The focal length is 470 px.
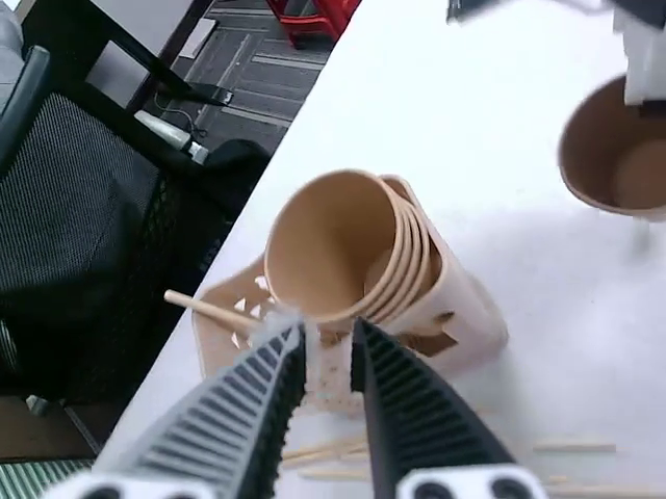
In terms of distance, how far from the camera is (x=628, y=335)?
0.980 feet

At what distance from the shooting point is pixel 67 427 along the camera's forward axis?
1.085 meters

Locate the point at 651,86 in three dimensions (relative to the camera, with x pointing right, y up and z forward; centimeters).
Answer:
(13.7, 7.1, 20.3)

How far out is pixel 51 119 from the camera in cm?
57.8

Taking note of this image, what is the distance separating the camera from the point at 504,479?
75mm

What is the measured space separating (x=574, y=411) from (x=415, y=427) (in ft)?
0.847

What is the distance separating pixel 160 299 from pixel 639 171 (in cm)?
73.0

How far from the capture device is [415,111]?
1.452 ft

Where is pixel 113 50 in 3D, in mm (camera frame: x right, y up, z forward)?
(-926, 842, 1985)

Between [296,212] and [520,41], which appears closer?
[296,212]

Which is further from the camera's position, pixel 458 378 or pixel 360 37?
pixel 360 37

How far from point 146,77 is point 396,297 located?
2.243 meters

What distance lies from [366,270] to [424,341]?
5.5 cm

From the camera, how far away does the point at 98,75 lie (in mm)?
1972

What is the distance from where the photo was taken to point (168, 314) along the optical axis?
834 mm

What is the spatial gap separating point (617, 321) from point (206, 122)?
1821 mm

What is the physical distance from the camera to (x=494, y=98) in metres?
0.403

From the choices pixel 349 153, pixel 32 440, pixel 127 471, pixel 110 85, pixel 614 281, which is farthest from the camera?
pixel 110 85

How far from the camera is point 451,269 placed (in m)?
0.216

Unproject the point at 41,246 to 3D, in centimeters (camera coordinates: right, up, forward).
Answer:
(-38.8, 0.4, 62.5)

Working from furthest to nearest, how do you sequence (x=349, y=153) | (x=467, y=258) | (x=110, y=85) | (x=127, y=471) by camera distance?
(x=110, y=85) > (x=349, y=153) > (x=467, y=258) > (x=127, y=471)

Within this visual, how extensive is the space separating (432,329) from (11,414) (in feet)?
3.479
